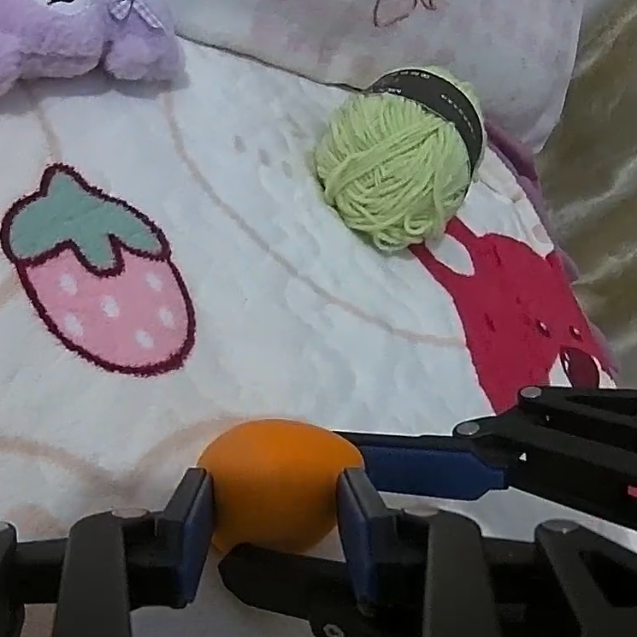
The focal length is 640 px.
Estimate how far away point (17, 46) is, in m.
0.201
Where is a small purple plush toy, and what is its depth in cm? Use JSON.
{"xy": [44, 11], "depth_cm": 20.7}
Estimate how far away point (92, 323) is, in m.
0.195
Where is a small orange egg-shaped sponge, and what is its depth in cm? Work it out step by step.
Pixel: (272, 471)
Edge pixels: (279, 549), (282, 419)
Apparent size = sqrt((282 - 279)**2 + (549 - 419)**2) = 130 px
Actual size ~ 3.3 cm
Depth = focal length * actual size / apparent size = 640 * 3.3 / 130 = 16.2 cm
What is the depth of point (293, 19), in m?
0.331
